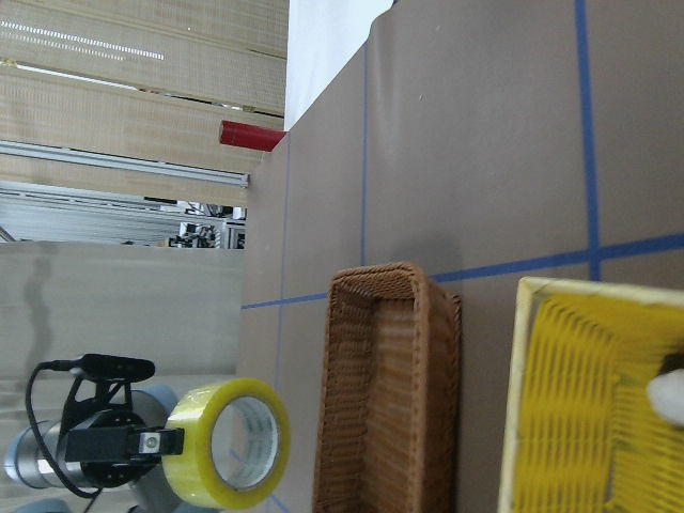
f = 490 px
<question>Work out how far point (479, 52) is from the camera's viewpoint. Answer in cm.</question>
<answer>Roughly 53.0 cm</answer>
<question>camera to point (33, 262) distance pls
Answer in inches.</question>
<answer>Roughly 71.1 in</answer>
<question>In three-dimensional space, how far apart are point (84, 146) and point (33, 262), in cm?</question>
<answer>Roughly 46.8 cm</answer>
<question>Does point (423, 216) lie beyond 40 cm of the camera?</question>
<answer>Yes</answer>
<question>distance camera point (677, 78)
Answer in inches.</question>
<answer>Roughly 13.1 in</answer>
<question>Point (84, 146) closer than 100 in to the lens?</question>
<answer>Yes</answer>
